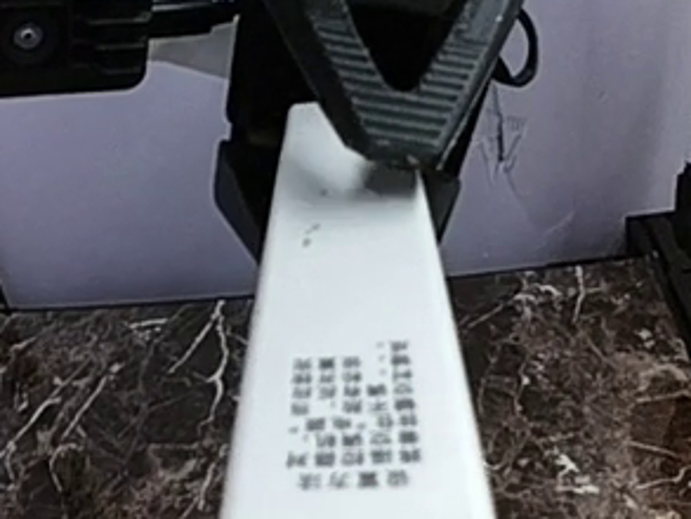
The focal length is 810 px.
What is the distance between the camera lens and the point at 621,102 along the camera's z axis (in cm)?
73.9

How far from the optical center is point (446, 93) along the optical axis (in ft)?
0.47

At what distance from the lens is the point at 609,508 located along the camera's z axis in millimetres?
480

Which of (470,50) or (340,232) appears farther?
(470,50)

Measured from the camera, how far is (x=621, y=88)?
28.83 inches

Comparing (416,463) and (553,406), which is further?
(553,406)

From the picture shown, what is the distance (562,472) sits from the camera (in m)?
0.52

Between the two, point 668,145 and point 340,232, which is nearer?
point 340,232

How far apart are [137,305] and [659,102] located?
0.56 metres

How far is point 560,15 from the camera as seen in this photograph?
0.70 m

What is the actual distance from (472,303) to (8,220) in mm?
523

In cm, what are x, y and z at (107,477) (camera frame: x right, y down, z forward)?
(-17.8, 16.8, 58.2)

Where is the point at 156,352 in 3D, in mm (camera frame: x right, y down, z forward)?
(-171, 87, 726)

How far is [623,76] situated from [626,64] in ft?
0.04

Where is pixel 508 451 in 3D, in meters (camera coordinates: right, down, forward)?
(0.112, 0.134, 0.545)

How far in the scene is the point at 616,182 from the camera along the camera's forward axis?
0.78 m

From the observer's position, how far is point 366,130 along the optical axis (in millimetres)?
134

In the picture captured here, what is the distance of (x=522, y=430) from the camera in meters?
0.56

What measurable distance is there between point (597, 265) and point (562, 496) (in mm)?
289

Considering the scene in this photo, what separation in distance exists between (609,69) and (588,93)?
0.03m

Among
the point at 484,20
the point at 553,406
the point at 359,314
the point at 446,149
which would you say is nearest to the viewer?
the point at 359,314

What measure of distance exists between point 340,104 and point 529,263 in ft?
2.34

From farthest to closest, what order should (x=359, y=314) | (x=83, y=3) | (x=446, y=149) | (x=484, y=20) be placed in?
1. (x=83, y=3)
2. (x=484, y=20)
3. (x=446, y=149)
4. (x=359, y=314)
